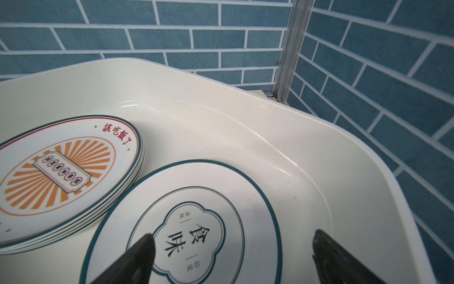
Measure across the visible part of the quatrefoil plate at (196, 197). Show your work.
Physical span ≈ 18.6 cm
Edge pixels: (103, 222), (276, 222)
Span in the image = 276 - 103 = 173 px
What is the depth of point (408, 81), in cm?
20.3
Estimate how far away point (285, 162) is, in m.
0.238
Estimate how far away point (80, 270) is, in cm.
15.6
